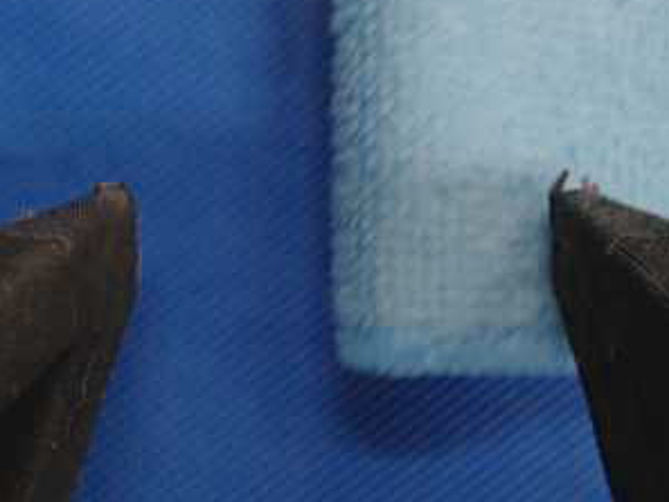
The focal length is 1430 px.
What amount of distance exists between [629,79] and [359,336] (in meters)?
0.044

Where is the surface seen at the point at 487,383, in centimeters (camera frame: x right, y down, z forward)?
(1.7, 1.5, 16.0)

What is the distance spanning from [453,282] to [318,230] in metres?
0.017

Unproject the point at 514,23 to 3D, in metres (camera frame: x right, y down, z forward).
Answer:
(0.021, -0.026, 0.166)

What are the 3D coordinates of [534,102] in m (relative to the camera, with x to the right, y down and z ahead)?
(0.023, -0.017, 0.166)

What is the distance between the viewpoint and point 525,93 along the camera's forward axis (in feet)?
0.544

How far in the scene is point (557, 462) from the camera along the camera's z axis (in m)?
0.160

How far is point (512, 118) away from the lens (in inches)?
6.52

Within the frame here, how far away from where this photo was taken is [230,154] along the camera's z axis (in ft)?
0.523

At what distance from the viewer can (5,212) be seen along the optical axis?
0.158 m

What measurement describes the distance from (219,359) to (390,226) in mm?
25

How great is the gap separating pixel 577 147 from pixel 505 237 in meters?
0.014

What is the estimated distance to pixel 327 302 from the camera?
0.159 meters

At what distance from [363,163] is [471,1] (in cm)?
2.3

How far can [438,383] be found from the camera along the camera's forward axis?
6.29 inches

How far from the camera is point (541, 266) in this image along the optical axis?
16.6 cm

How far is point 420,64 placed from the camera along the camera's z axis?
6.47 inches

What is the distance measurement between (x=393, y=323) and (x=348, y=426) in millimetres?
14
